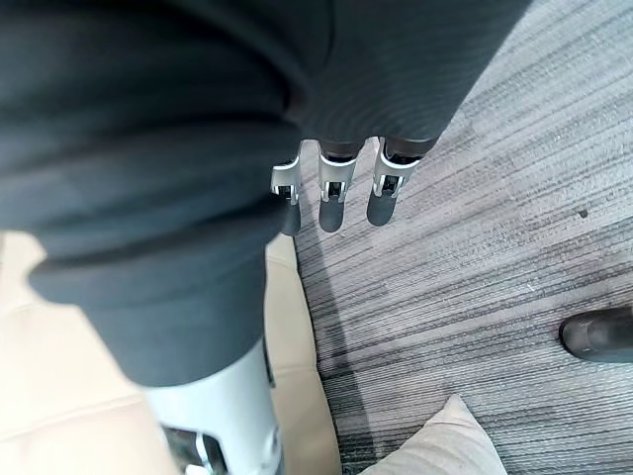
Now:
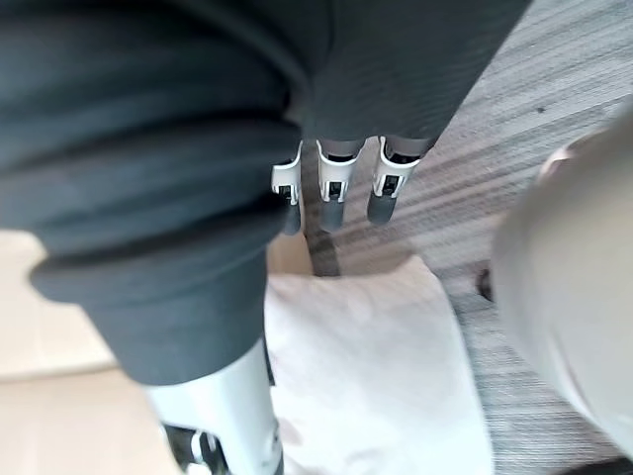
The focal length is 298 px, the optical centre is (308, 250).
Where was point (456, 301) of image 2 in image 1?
[516, 466]
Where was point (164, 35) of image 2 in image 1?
on the gripper
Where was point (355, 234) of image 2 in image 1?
[376, 362]
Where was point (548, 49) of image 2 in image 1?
[579, 144]
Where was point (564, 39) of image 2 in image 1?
[597, 129]
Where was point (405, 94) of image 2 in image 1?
on the gripper
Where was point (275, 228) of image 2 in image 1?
on the gripper
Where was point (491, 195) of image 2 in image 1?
[539, 324]
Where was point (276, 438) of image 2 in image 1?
on the gripper
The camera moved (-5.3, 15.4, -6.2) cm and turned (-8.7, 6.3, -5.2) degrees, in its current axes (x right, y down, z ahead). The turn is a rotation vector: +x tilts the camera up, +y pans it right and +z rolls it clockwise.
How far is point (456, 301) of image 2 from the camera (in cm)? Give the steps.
In image 1: (516, 466)
Lens distortion: small
Without the rotation = (516, 466) rotated by (8.7, -6.3, 5.2) degrees = (440, 407)
Disparity in y = 407 - 301 = 106 px
Pixels from centre = 407 - 250 = 157 px
Depth = (focal length * move down - pixels from centre * move ahead) / disparity = (298 * 15.4 - 157 * (-6.2)) / 106 = (4589.2 - (-973.4)) / 106 = 5562.6 / 106 = 52.5 cm
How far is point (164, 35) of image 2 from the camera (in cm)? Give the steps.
In image 1: it moves with the camera, so can't triangulate
Depth by eye ≈ 3.6 cm
